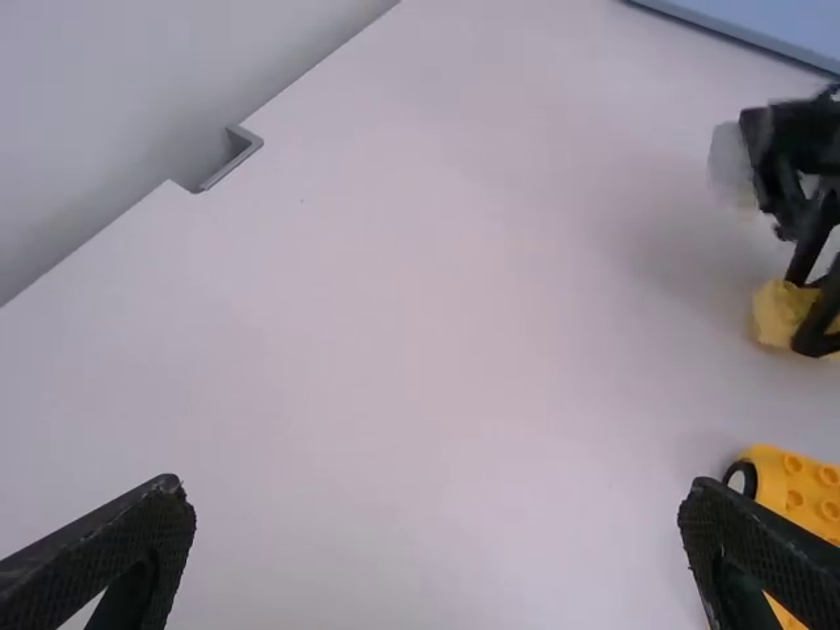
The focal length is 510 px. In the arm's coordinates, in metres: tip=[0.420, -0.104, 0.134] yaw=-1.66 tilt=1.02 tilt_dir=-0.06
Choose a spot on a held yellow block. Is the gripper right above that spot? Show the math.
Held yellow block: at (781, 313)
Where the gripper would land: (450, 587)
Error right in the image ≈ 0.186 m
Error up in the image ≈ 0.131 m
Image right, in the arm's axes = (cos(yaw), sin(yaw)) = (cos(-1.66), sin(-1.66)) = (-0.089, -0.996)
Image up, in the arm's axes = (-sin(yaw), cos(yaw)) = (0.996, -0.089)
Move = error right × image right + error up × image up = 0.186 × (-0.089, -0.996) + 0.131 × (0.996, -0.089) = (0.114, -0.197) m
Goal = tip + move = (0.420, -0.104) + (0.114, -0.197) = (0.534, -0.301) m
Distance to move = √(0.114² + (-0.197)²) = 0.228 m
Lined up (within 0.02 m)? 0.228 ≥ 0.02, so no
